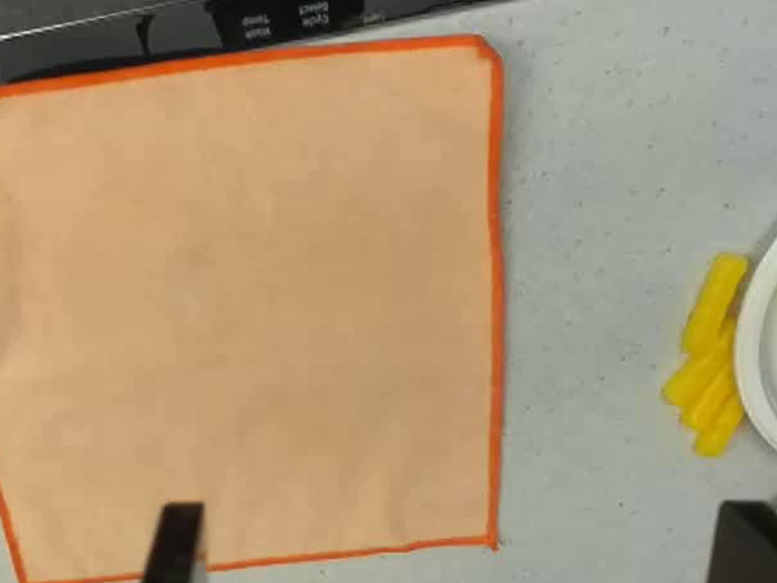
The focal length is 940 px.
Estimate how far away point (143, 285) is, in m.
0.469
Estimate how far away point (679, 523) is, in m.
0.536
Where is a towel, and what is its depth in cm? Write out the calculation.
Position in the image: (233, 318)
Edges: (192, 59), (242, 568)
Apparent size = √((242 − 192)² + (568 − 59)²) = 511 px
Real size ≈ 27.8 cm
Depth = focal length × real size ÷ apparent size = 940 × 27.8 ÷ 511 = 51.1 cm
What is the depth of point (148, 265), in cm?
46.4
